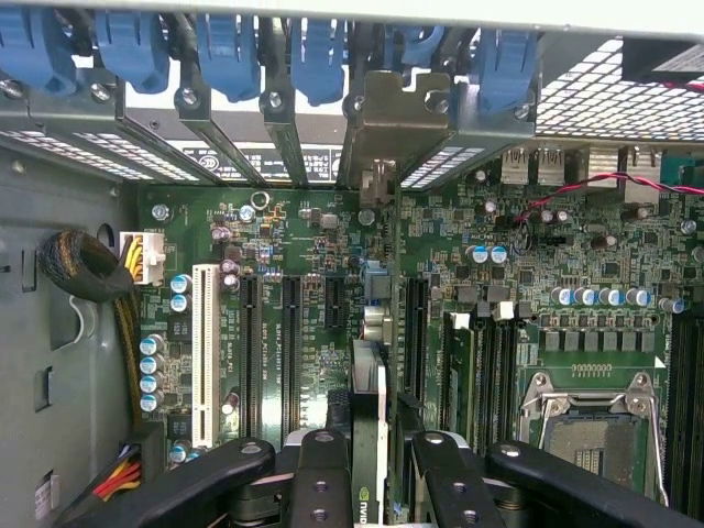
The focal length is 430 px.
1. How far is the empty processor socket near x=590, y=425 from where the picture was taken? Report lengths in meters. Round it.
0.23 meters from the camera.
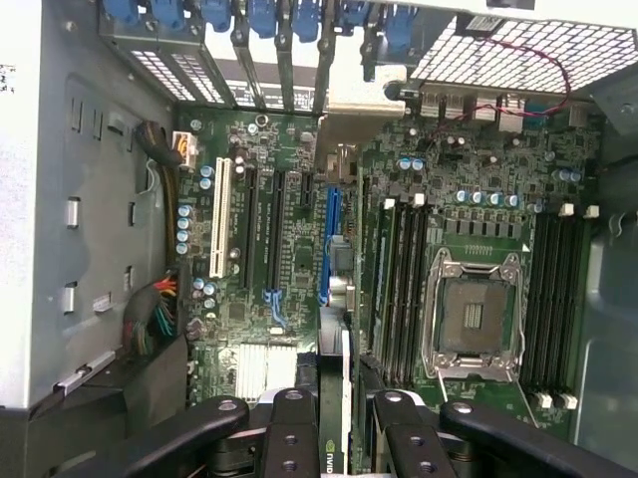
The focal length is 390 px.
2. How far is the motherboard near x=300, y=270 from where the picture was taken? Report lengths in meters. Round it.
0.30 meters from the camera.
